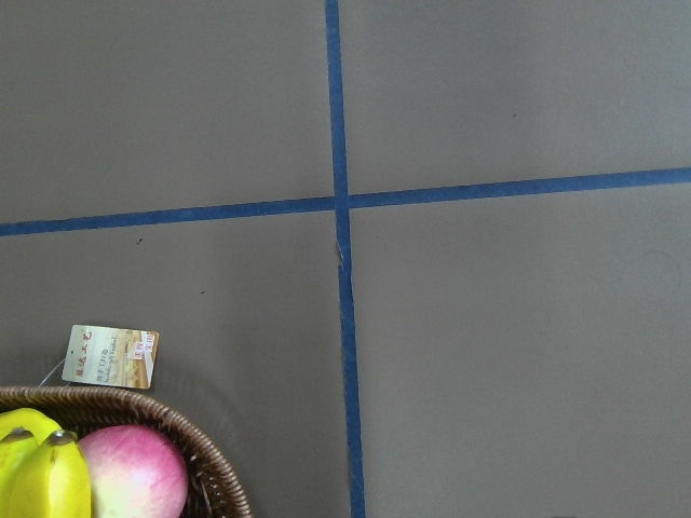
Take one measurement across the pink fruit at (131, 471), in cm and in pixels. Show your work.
Actual size ≈ 6.1 cm
Edge pixels: (89, 471), (187, 471)
Size in the image = 187 − 89 = 98 px
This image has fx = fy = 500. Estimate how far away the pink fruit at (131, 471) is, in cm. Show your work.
Depth = focal length × actual size / size in the image = 500 × 6.1 / 98 = 31.1 cm
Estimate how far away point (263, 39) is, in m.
0.38
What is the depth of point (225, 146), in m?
0.38
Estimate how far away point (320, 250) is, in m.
0.37
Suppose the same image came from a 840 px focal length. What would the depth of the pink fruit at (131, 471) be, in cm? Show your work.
Depth = focal length × actual size / size in the image = 840 × 6.1 / 98 = 52.3 cm
